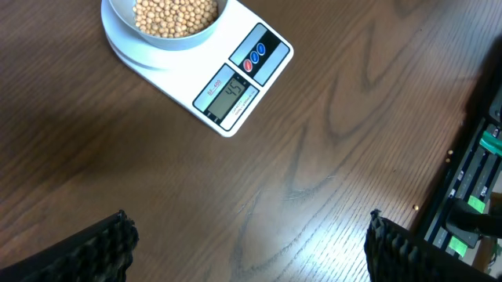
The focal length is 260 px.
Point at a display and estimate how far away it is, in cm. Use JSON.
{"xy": [230, 93], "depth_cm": 31.2}
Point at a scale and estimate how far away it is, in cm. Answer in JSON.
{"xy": [216, 77], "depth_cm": 30.9}
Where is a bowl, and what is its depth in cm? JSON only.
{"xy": [173, 44], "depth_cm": 25.7}
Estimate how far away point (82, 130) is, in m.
0.296
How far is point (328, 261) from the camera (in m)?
0.318
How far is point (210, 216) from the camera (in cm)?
30.4
